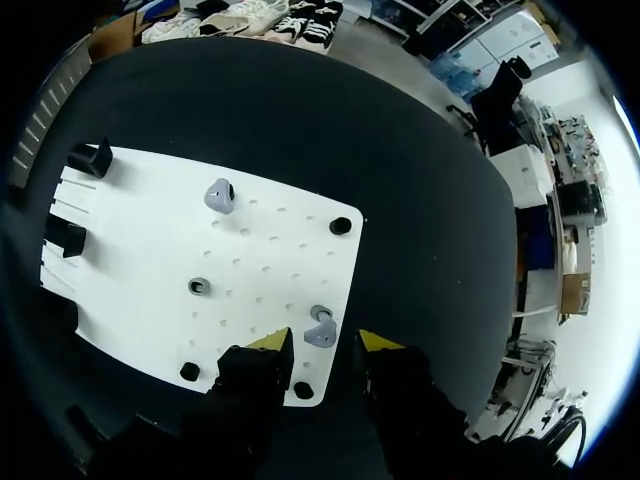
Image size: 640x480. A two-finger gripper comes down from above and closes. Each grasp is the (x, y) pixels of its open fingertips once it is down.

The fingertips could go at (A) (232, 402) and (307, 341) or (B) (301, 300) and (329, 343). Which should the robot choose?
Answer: B

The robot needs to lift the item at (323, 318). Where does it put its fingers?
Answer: [[287, 289], [339, 351]]

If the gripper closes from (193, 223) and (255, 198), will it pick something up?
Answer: Yes

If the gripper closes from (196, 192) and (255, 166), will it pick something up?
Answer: No

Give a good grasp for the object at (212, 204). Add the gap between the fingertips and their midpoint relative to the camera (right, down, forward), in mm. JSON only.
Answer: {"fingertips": [[185, 215], [262, 201]], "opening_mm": 50, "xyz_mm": [-62, -26, 116]}

